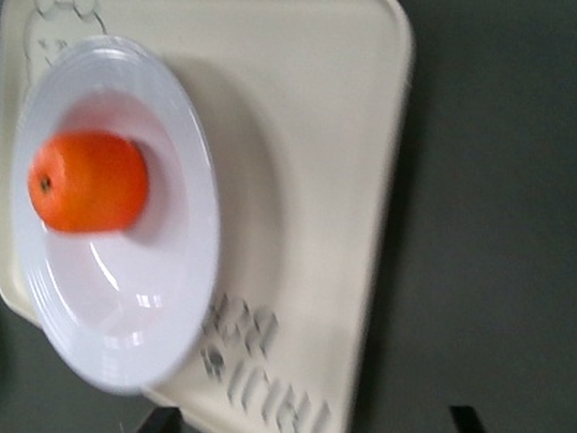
Find the depth of the spot at pixel (x=505, y=76).
9.2 inches
At what distance from the camera does the spot at pixel (x=404, y=94) appear?
10.4 inches
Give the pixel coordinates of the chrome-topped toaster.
I don't see a chrome-topped toaster.
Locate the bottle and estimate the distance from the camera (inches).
The camera can't see the bottle from here.
So how far away from us is the orange in this picture?
13.9 inches
Let me check the distance from the tray at (x=308, y=177) to the spot at pixel (x=258, y=230).
1.8 inches
plate visible? (yes/no)
yes
